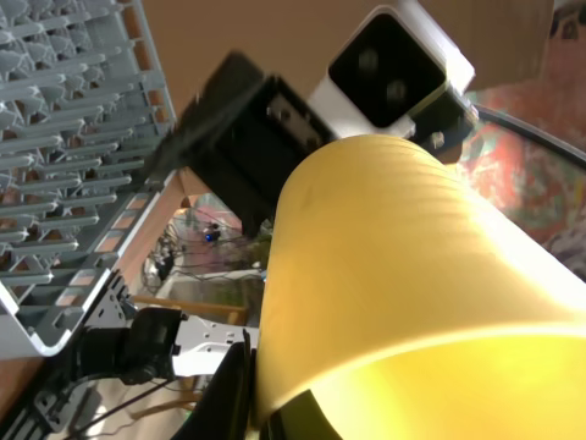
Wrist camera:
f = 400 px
Operator: How much is the distance from pixel (562, 181) to pixel (370, 84) (millimetres)? Return JSON.
Robot: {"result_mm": 3272}
Operator: nearer the camera? pixel (370, 84) or pixel (484, 380)
Return JSON.
Robot: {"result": "pixel (484, 380)"}
Operator: Which one is more distant from the lens: pixel (305, 375) or pixel (562, 181)? Return JSON.
Robot: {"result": "pixel (562, 181)"}
Operator: How far back from the lens is pixel (307, 22) (millimetres)? Return JSON.
Robot: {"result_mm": 788}
Operator: What's the 3D distance pixel (307, 22) to pixel (51, 92) (millimetres)? Return JSON.
Robot: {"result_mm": 502}
